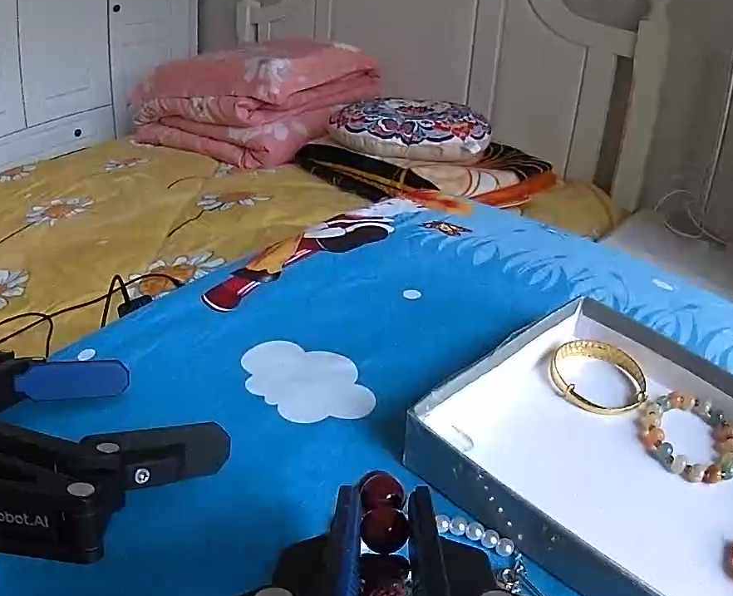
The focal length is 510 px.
> Which of the surface at (313, 0) and the surface at (228, 88) is at the front, depth-wise?
surface at (228, 88)
> which one is more distant the surface at (46, 284) or the surface at (658, 135)
surface at (658, 135)
> When you look at this photo, can you tell me which of the two, the surface at (270, 401) or the surface at (292, 58), is positioned farther away from the camera that took it?
surface at (292, 58)
